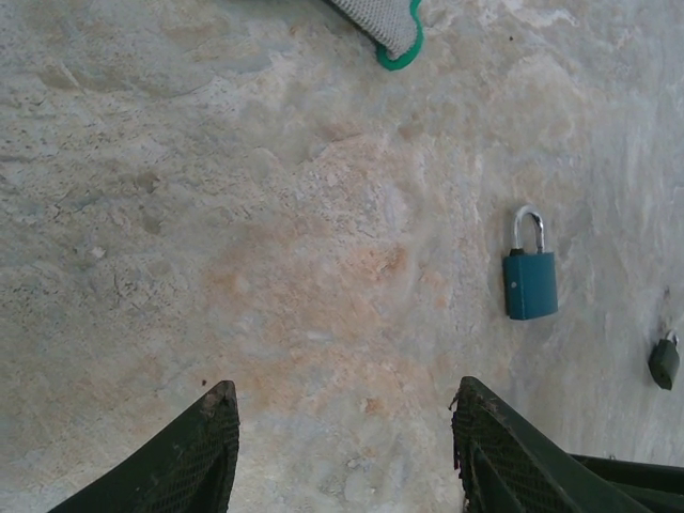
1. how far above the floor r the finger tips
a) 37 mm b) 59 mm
b
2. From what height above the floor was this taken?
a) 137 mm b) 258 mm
a
